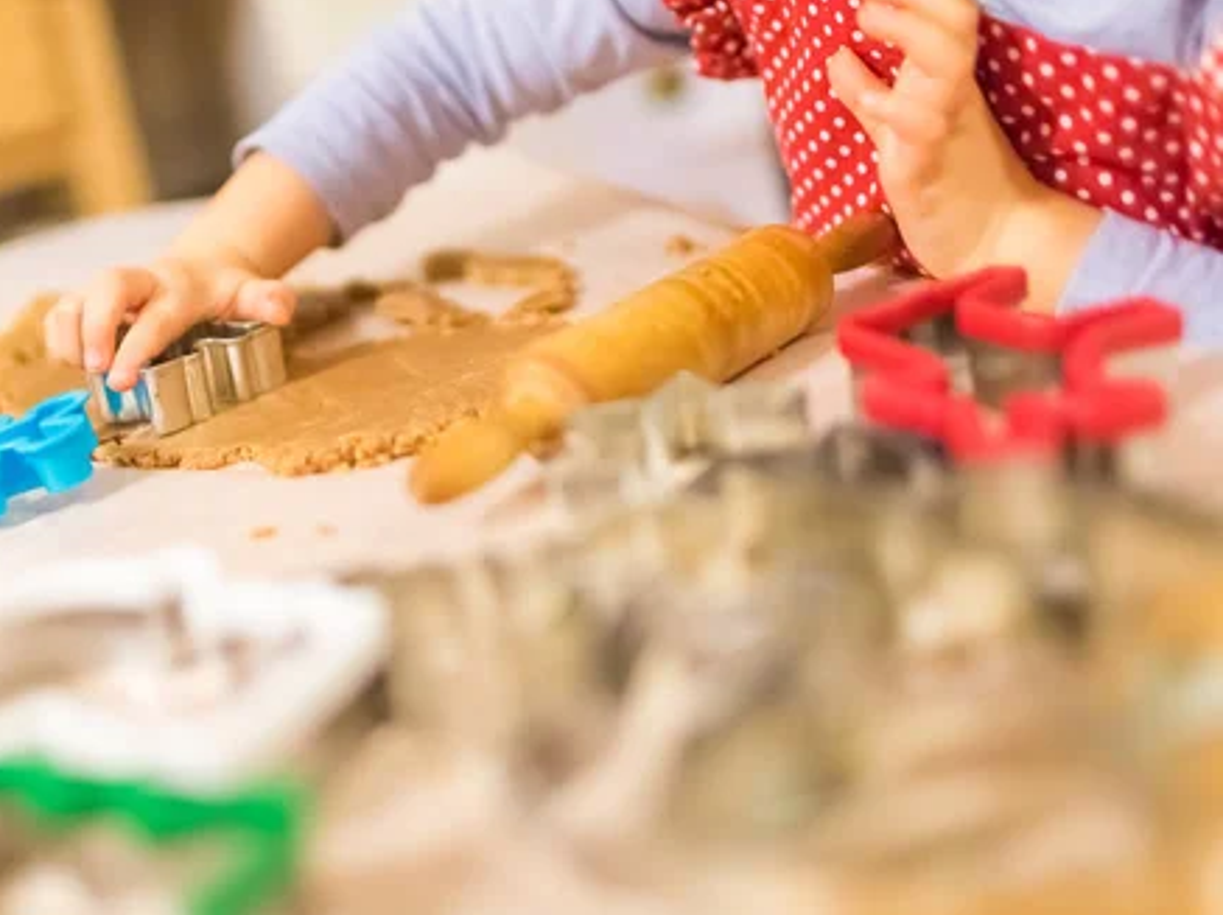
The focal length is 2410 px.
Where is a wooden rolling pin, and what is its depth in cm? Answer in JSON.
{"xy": [659, 345], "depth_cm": 61.9}
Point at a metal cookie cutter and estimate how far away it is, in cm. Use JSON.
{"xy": [1011, 370], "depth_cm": 57.4}
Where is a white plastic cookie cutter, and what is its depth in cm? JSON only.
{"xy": [130, 672], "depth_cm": 51.9}
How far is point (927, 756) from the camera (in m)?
0.461
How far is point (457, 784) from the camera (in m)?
0.493
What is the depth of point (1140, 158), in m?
0.679
